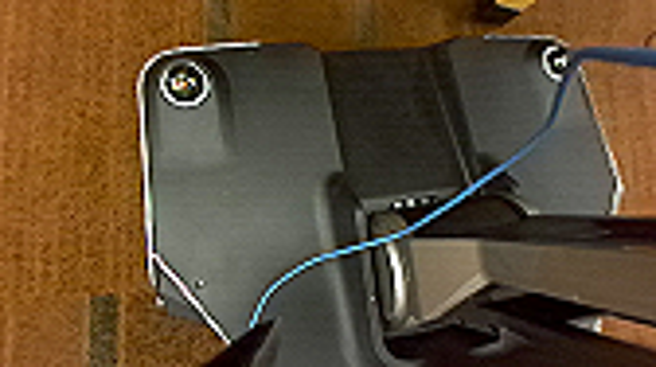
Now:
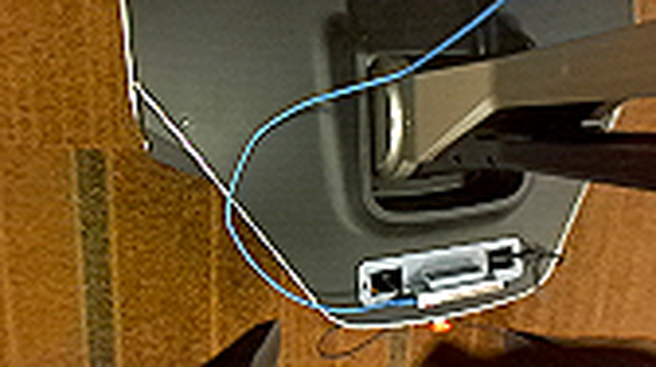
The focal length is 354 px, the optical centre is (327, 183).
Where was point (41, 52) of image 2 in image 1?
[68, 209]
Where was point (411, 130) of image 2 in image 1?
[414, 290]
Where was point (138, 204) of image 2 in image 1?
[147, 348]
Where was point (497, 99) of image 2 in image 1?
[487, 275]
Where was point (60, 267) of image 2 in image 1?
out of view
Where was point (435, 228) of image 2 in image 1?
out of view
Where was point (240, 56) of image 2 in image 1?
[249, 219]
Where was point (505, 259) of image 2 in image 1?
out of view
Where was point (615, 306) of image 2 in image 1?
out of view
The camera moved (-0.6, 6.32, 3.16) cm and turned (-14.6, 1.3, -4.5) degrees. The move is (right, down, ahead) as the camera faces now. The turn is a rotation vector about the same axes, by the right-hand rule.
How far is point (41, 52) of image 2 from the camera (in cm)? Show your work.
Match in image 1: (68, 209)
Lens distortion: small
Without the rotation = (68, 209) rotated by (14.6, -1.3, 4.5) degrees = (52, 96)
Disparity in y = 96 - 52 = 44 px
Pixels from centre = 96 - 183 = -87 px
Depth = (focal length × move down - pixels from centre × move ahead) / disparity = (354 × 6.32 - (-87) × 3.16) / 44 = (2237.28 - (-274.92)) / 44 = 2512.2 / 44 = 57.1 cm
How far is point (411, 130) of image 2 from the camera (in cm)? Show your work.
Match in image 1: (414, 290)
Lens distortion: small
Without the rotation = (414, 290) rotated by (14.6, -1.3, 4.5) degrees = (397, 202)
Disparity in y = 202 - 130 = 72 px
Pixels from centre = 202 - 183 = 19 px
Depth = (focal length × move down - pixels from centre × move ahead) / disparity = (354 × 6.32 - 19 × 3.16) / 72 = (2237.28 - 60.04) / 72 = 2177.24 / 72 = 30.2 cm
